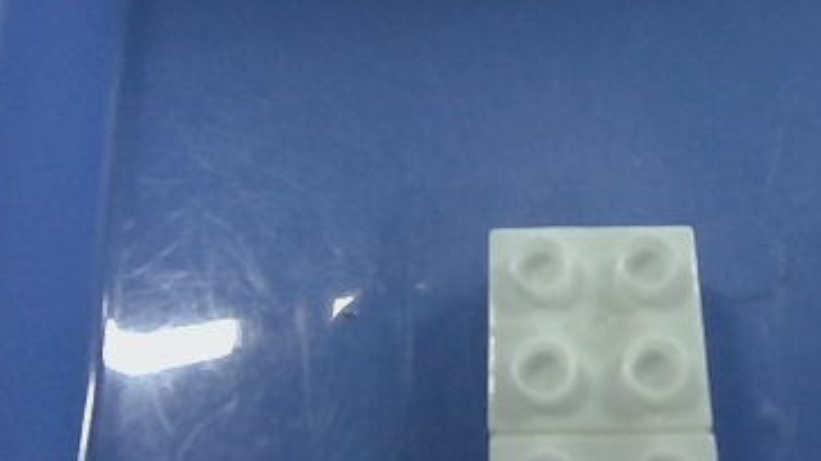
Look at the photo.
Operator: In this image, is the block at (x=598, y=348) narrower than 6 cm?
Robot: yep
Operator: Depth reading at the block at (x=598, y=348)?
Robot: about 15.5 cm
